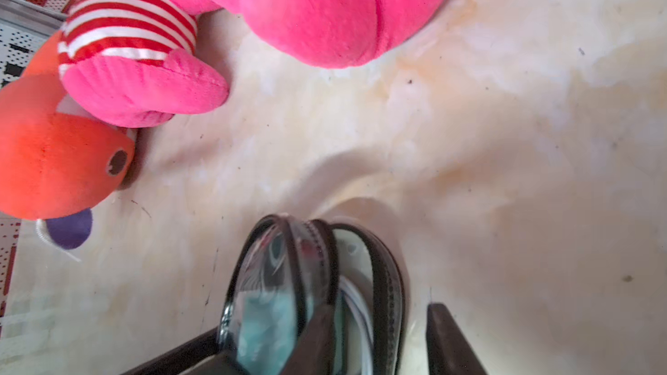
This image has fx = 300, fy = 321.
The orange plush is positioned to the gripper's left.
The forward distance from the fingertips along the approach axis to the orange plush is 5.1 inches.
